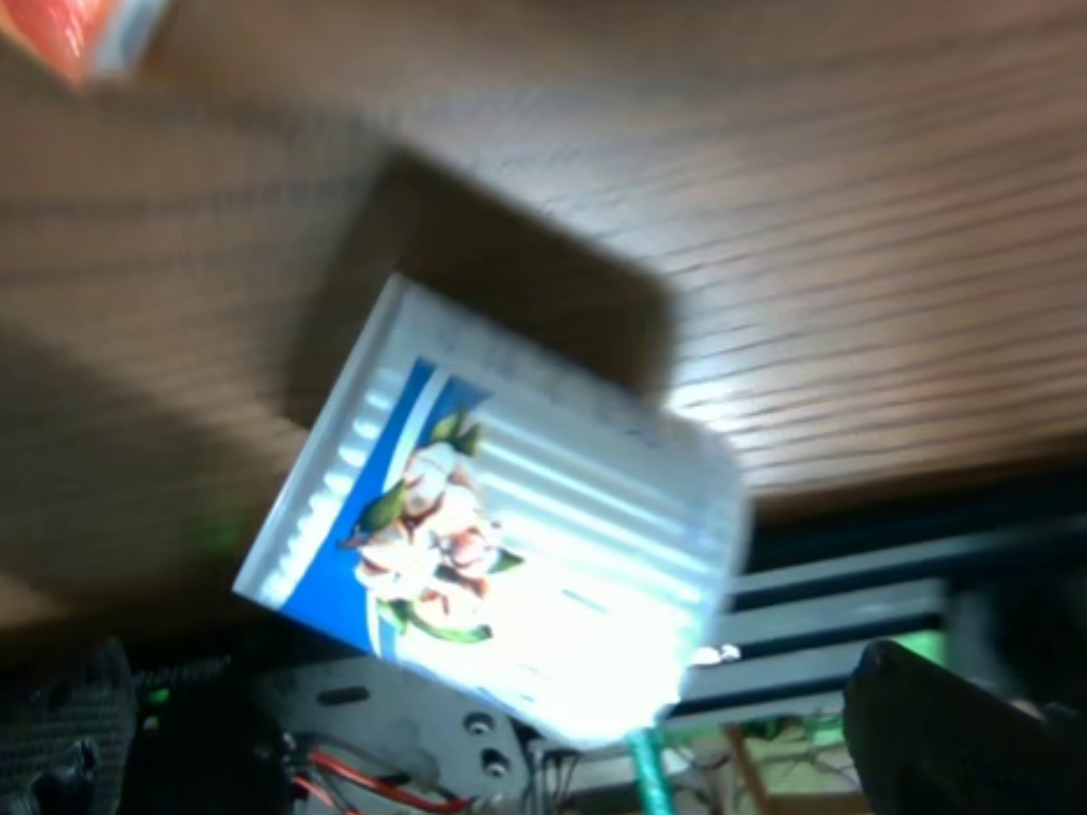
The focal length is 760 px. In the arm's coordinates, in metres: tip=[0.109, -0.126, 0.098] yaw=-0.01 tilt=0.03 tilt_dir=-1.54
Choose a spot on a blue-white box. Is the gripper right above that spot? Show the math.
Blue-white box: pixel (500, 553)
Where the gripper would land: (477, 482)
Gap right in the image: about 0.004 m
Gap up in the image: about -0.013 m
Image right, in the arm's axes = (cos(yaw), sin(yaw)) = (cos(-0.01), sin(-0.01)) = (1.000, -0.010)
Image up, in the arm's axes = (-sin(yaw), cos(yaw)) = (0.010, 1.000)
Move = gap right * image right + gap up * image up = 0.004 * (1.000, -0.010) + (-0.013) * (0.010, 1.000) = (0.004, -0.013) m
New position = tip + move = (0.109, -0.126) + (0.004, -0.013) = (0.113, -0.139) m
Length of the move = sqrt(0.004^2 + (-0.013)^2) = 0.014 m
Lined up (within 0.02 m)? 0.014 < 0.02, so yes
